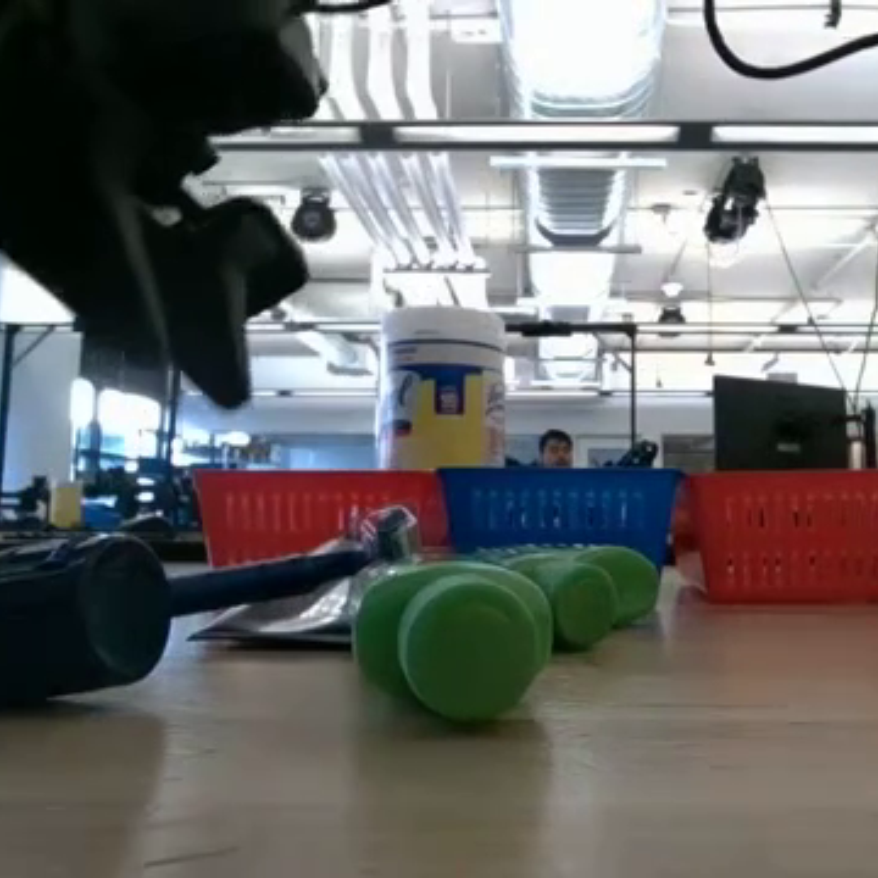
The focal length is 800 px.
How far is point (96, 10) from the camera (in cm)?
24.8
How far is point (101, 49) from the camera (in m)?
0.243
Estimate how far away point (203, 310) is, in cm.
27.6
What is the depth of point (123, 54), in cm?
24.7
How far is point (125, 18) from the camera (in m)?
0.249
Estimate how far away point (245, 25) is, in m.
0.252
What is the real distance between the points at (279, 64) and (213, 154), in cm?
4.8
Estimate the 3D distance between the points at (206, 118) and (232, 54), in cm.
3.3
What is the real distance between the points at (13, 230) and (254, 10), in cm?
9.9
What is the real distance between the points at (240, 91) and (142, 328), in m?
0.108
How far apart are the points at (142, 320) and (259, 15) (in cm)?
10.6
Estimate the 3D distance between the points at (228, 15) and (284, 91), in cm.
3.6
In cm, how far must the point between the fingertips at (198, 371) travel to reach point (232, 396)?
2.1
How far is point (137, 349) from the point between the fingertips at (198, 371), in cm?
2.5
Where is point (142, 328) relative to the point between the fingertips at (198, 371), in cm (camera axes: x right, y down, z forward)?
-0.5, -1.0, -2.3
